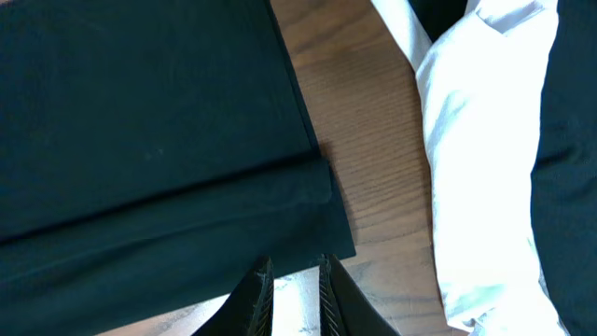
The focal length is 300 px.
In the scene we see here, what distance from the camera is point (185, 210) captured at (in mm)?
267

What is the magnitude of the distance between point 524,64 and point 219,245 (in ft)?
0.865

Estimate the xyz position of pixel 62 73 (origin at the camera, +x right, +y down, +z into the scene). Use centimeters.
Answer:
(-20.3, -8.1, 26.0)

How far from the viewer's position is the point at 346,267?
0.880 feet

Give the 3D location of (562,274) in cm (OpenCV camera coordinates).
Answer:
(20.9, 8.5, 23.5)

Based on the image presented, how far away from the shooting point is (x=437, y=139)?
0.220m

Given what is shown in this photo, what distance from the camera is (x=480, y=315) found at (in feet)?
0.751

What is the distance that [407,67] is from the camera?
25.3 centimetres

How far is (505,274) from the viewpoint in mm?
220

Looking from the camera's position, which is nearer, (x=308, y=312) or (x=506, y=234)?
(x=506, y=234)

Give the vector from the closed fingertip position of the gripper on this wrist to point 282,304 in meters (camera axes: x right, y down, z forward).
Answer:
(-0.012, 0.090, 0.178)

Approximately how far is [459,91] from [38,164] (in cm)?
34.8

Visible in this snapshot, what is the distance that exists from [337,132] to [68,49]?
9.52 inches

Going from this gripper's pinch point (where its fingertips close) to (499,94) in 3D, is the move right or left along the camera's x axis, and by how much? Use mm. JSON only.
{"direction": "right", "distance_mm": 130}

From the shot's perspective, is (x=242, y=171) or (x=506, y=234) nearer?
(x=506, y=234)

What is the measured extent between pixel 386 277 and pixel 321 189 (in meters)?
0.098

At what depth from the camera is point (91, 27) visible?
0.256 metres

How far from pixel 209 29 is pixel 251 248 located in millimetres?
192

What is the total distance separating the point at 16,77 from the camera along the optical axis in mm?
261

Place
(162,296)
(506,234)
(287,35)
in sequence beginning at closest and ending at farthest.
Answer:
(506,234) < (287,35) < (162,296)

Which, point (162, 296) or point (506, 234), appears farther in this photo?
point (162, 296)

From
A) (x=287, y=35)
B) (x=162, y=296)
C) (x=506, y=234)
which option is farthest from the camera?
(x=162, y=296)

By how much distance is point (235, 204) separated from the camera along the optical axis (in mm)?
265

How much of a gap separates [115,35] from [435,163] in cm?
28.3

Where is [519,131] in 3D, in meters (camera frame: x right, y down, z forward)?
(0.146, -0.023, 0.195)

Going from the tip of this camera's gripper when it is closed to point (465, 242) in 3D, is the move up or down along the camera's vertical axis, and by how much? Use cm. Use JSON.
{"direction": "down", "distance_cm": 2.3}

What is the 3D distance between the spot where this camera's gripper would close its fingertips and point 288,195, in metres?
0.169
